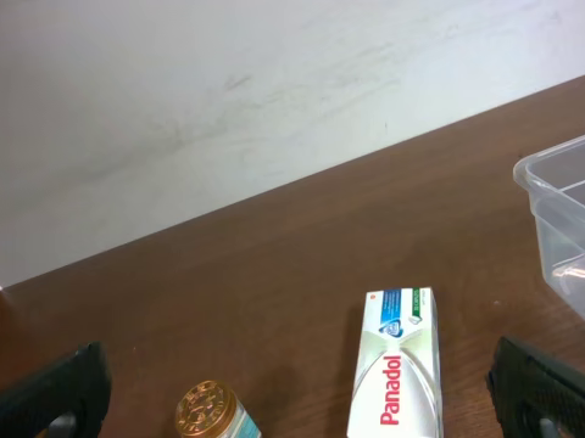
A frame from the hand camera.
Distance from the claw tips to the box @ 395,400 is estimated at 16.6 cm.
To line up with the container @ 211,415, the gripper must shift left.
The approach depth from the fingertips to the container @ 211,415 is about 8.4 cm.
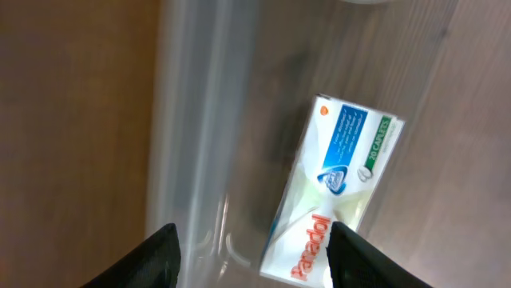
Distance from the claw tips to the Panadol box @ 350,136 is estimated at 8.0 cm.
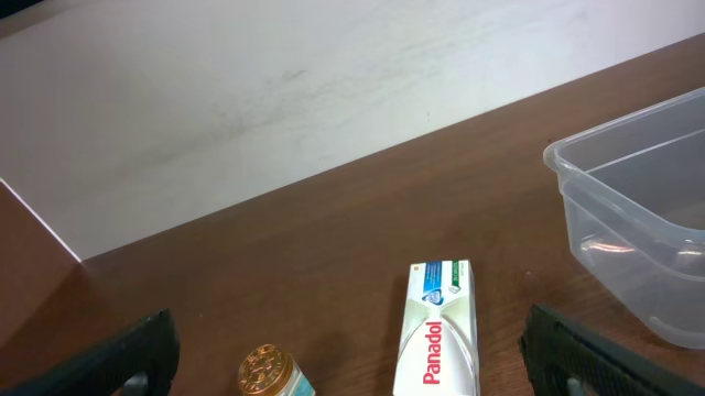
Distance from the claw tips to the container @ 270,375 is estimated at 16.4 cm.
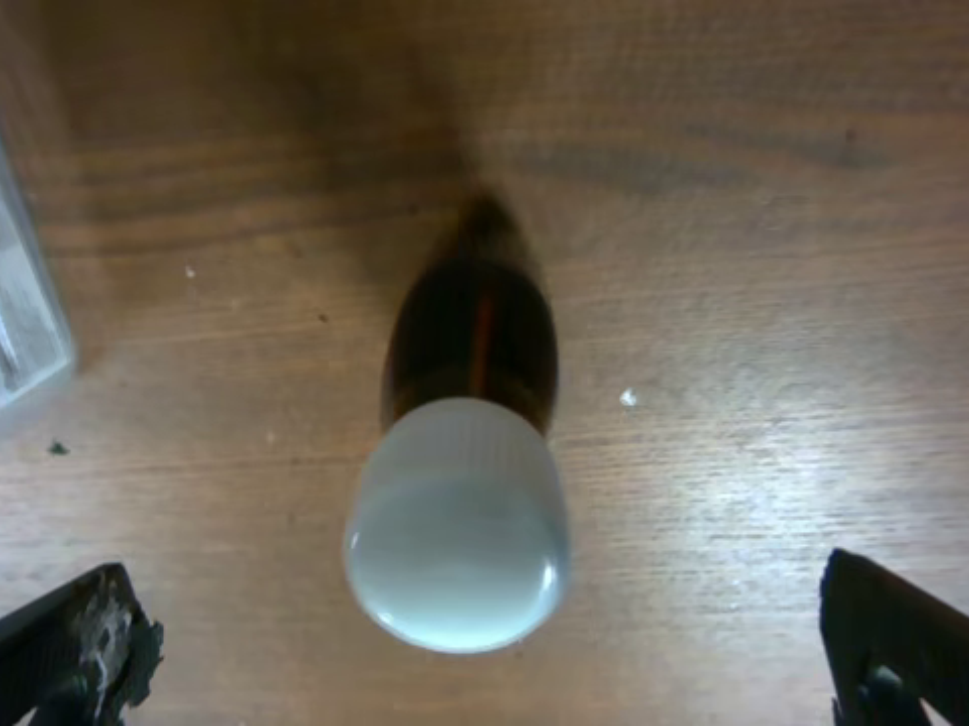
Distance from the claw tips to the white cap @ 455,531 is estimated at 1.9 cm.
